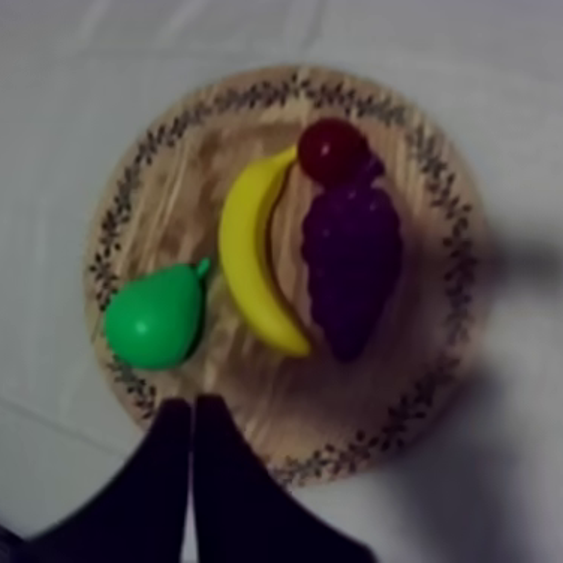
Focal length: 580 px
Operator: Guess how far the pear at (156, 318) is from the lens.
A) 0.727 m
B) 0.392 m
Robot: B)
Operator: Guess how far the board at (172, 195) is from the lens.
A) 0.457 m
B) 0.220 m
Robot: A)
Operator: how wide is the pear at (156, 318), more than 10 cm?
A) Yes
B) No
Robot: B)
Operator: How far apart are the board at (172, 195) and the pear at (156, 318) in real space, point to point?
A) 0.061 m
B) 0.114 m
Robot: B)
